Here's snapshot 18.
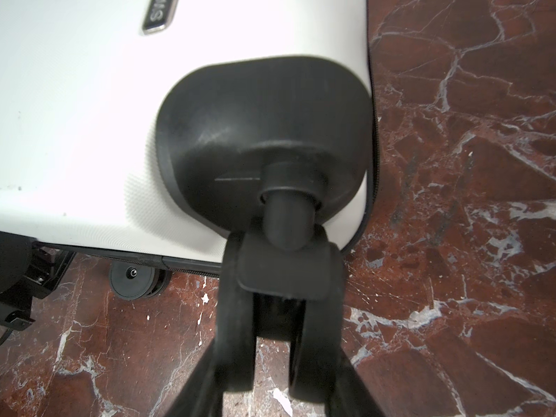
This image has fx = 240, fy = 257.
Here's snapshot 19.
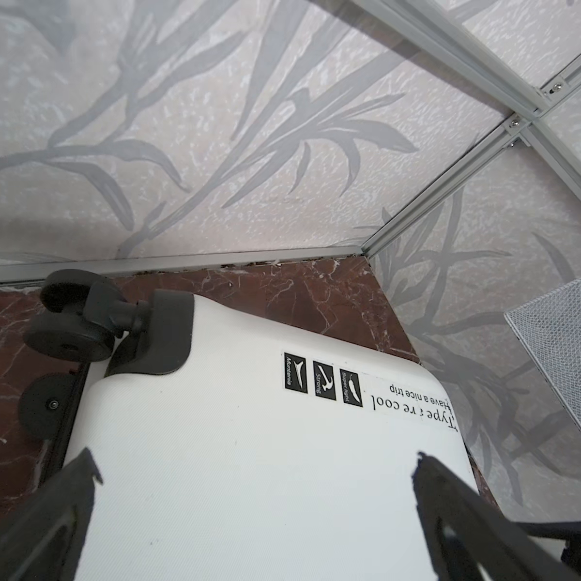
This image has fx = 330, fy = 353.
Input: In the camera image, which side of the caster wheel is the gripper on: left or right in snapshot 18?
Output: Right
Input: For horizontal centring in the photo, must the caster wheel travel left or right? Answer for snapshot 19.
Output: Right
